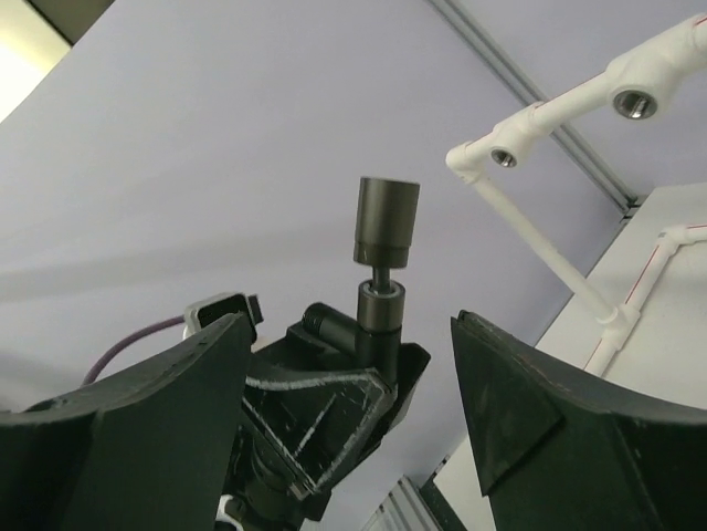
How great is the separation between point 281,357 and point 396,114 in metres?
0.613

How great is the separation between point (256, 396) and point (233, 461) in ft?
0.331

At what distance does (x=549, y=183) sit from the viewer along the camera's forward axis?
859mm

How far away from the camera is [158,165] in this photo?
0.703 meters

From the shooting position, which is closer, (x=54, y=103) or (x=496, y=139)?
(x=496, y=139)

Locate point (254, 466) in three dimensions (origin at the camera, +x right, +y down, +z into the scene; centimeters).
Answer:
(-7.2, 14.1, 31.0)

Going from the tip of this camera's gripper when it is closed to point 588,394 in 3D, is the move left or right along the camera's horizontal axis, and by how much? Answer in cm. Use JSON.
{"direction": "right", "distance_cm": 4.3}

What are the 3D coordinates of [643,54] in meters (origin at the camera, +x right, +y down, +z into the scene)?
(0.193, -0.145, 0.286)

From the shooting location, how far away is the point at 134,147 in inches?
27.34

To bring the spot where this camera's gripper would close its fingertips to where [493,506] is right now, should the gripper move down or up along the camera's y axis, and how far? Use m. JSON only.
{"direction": "down", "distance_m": 0.042}

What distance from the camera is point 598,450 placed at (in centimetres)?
6.1

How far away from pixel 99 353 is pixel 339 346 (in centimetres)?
61.6

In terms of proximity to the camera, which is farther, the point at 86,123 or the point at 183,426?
the point at 86,123

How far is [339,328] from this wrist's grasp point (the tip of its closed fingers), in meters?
0.104

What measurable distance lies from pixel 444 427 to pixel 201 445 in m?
0.795

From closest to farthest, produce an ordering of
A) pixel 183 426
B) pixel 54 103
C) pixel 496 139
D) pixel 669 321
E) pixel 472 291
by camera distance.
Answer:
pixel 183 426 → pixel 496 139 → pixel 669 321 → pixel 54 103 → pixel 472 291

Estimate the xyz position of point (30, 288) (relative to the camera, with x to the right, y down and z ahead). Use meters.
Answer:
(-0.515, 0.027, 0.676)

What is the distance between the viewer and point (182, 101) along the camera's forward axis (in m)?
0.706

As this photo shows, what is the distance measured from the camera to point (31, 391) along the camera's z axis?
685 millimetres

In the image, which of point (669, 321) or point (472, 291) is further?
point (472, 291)

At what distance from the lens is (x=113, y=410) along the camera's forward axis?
0.222 ft

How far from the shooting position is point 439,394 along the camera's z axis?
822mm

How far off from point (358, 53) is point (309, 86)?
0.109 meters

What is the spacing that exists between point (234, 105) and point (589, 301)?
2.105 feet

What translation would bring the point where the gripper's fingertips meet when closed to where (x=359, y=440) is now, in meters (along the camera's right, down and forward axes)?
(0.004, 0.071, 0.074)

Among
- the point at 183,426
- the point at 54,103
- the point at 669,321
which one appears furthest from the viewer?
the point at 54,103

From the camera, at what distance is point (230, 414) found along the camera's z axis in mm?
126
